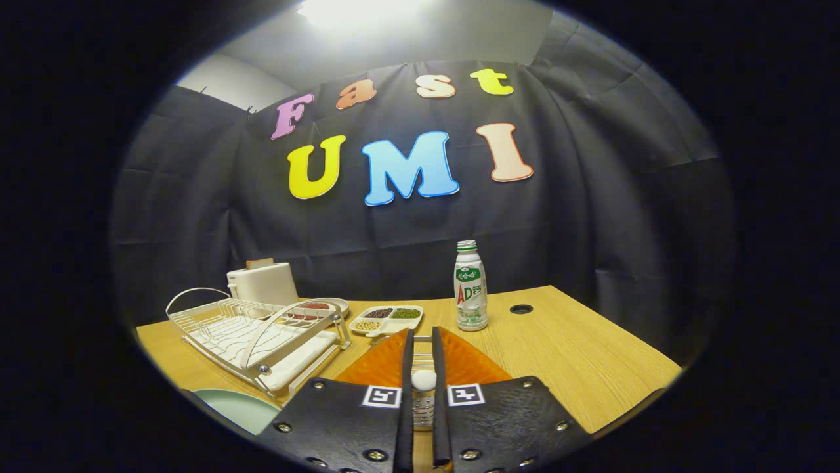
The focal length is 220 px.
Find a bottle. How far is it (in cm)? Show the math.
Position in the image: (470, 286)
Opposite edges: (453, 287), (486, 284)
Apparent span = √((486 - 453)² + (287 - 284)²) = 33 px
Actual span ≈ 6.0 cm
Depth = focal length · actual span / apparent span = 220 · 6.0 / 33 = 40.0 cm
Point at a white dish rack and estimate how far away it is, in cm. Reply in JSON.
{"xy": [255, 335], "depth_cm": 31.2}
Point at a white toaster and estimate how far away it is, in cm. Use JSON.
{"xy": [263, 282], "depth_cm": 46.5}
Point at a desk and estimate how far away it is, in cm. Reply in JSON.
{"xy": [577, 355], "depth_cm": 21.2}
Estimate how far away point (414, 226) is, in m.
0.73
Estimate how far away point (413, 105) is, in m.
0.73
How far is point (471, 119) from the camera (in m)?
0.70
